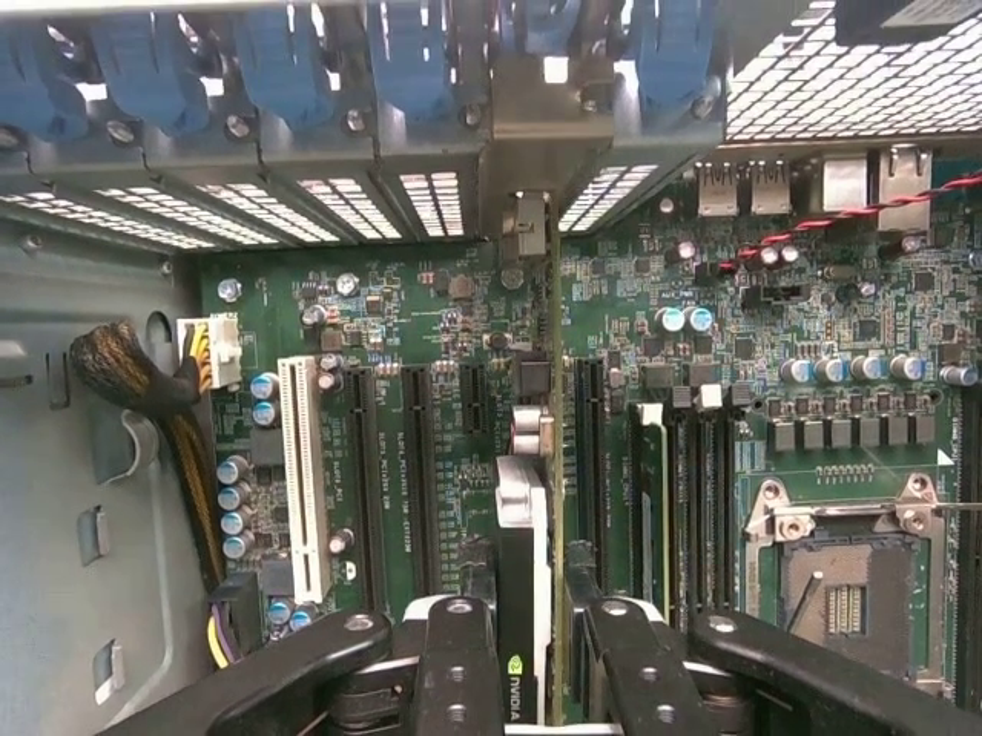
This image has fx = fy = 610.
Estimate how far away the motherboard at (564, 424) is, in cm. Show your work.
Physical span ≈ 27.7 cm
Edges: (212, 407), (963, 445)
Apparent span = √((963 − 212)² + (445 − 407)²) = 752 px
Depth = focal length × physical span / apparent span = 610 × 27.7 / 752 = 22.5 cm
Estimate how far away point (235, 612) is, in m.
0.20
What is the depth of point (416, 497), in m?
0.22
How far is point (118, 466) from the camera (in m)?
0.17
